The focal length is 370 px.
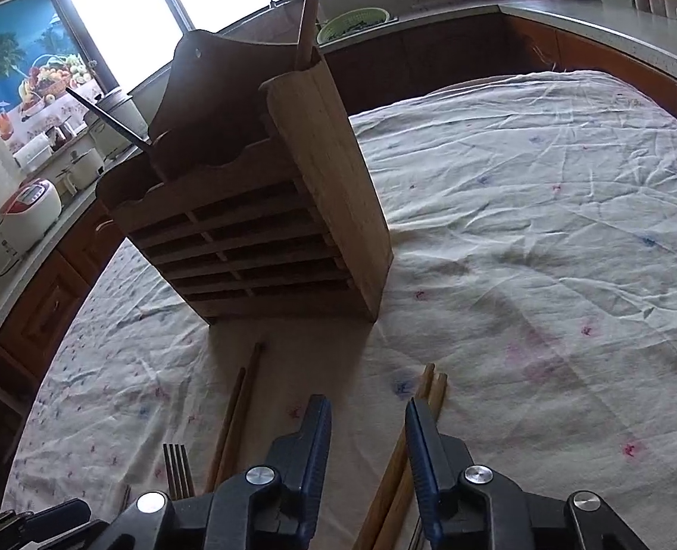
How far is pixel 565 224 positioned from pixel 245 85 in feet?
0.68

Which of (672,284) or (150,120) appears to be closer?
(672,284)

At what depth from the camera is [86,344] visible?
347mm

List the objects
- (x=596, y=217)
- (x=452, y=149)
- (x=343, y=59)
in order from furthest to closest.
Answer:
(x=343, y=59), (x=452, y=149), (x=596, y=217)

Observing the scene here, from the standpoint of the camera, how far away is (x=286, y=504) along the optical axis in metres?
0.07

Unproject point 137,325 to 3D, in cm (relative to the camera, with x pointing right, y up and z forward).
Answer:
(-19.5, -4.4, 31.4)

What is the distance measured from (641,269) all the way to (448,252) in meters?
0.12

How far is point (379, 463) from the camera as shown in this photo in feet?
0.47

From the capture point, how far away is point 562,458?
0.366 ft

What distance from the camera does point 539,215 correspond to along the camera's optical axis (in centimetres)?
21.0

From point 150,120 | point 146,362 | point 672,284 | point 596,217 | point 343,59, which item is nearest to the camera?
point 672,284

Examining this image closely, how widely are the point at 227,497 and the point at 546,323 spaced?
157 mm

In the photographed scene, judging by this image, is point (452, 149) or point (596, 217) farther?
point (452, 149)

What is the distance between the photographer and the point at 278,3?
1.42 meters

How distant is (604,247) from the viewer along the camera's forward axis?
0.561 ft

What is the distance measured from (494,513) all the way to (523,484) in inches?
3.03

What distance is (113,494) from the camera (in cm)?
18.2

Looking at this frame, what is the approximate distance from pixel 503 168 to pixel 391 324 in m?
0.16

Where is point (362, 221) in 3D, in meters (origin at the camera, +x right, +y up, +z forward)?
(0.013, 0.029, 0.197)

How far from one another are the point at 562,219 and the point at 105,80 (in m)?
2.63

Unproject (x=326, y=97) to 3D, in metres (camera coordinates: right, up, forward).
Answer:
(-0.007, 0.088, 0.167)

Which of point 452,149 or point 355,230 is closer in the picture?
point 355,230

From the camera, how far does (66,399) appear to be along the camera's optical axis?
0.944 ft
